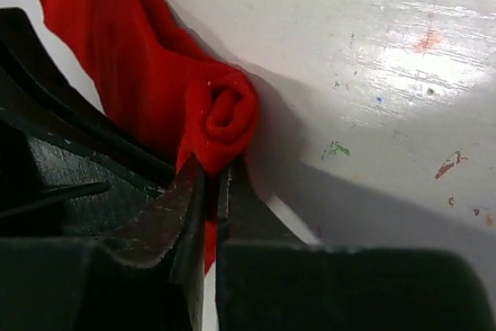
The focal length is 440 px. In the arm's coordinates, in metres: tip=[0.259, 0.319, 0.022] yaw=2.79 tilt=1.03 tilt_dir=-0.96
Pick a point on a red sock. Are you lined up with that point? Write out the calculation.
Red sock: pixel (127, 60)
Where the gripper would land if lowered vertically: (244, 153)
Gap right in the picture ≈ -0.062 m
Gap up in the picture ≈ 0.023 m
Picture right, in the arm's axes = (cos(yaw), sin(yaw)) = (cos(2.79), sin(2.79)) = (-0.939, 0.344)
Picture up, in the arm's axes = (-sin(yaw), cos(yaw)) = (-0.344, -0.939)
Move = gap right × picture right + gap up × picture up = -0.062 × (-0.939, 0.344) + 0.023 × (-0.344, -0.939) = (0.050, -0.043) m
New position = tip + move = (0.259, 0.319) + (0.050, -0.043) = (0.309, 0.276) m
Distance to move = √(0.050² + (-0.043)²) = 0.066 m
Lined up (within 0.02 m)? 0.066 ≥ 0.02, so no
